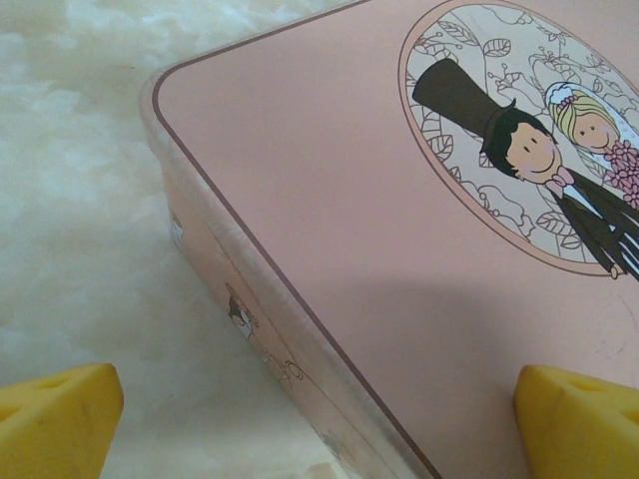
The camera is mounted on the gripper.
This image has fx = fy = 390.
**Check the distance from my fingertips to the pink tin at (402, 177).
(A) 0.014 m (B) 0.132 m (C) 0.062 m (D) 0.029 m**
C

